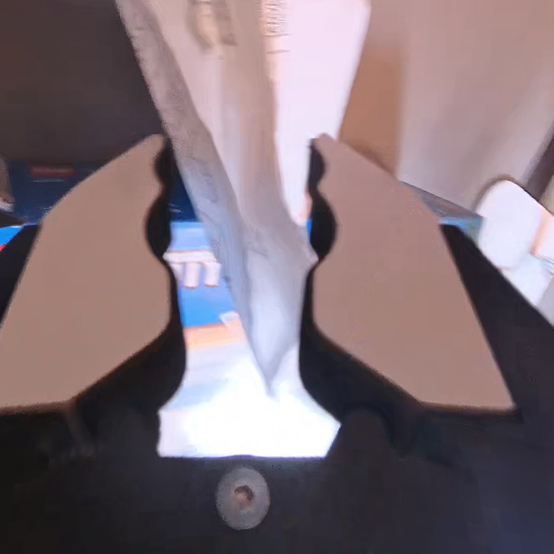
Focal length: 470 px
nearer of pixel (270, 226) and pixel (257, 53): Pixel (257, 53).
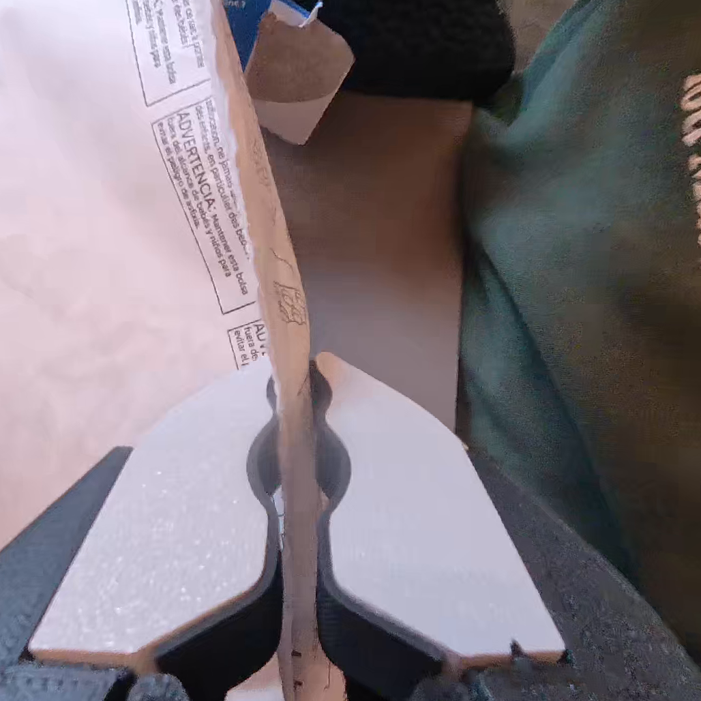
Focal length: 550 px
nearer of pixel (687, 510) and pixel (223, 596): Pixel (223, 596).
